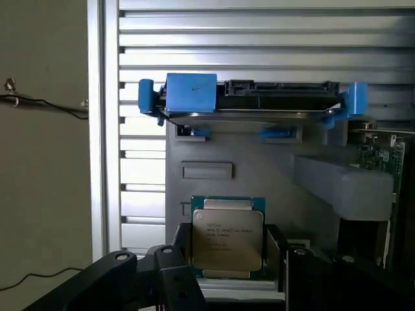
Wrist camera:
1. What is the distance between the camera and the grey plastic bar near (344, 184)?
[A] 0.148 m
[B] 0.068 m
[A] 0.148 m
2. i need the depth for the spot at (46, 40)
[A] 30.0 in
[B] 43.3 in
[B] 43.3 in
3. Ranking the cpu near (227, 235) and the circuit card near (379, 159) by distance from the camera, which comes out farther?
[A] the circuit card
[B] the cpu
[A] the circuit card
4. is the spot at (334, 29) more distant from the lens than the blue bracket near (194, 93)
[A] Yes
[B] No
[A] Yes
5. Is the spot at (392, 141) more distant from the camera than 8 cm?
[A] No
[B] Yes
[B] Yes
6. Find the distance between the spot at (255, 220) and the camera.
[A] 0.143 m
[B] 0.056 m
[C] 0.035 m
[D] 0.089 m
[A] 0.143 m
